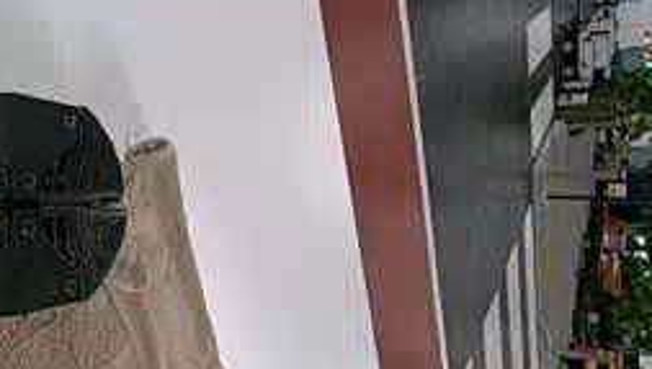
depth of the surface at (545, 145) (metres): 6.89
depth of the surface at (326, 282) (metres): 0.43
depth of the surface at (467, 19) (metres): 4.01
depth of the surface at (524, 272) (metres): 5.84
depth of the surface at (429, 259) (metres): 3.29
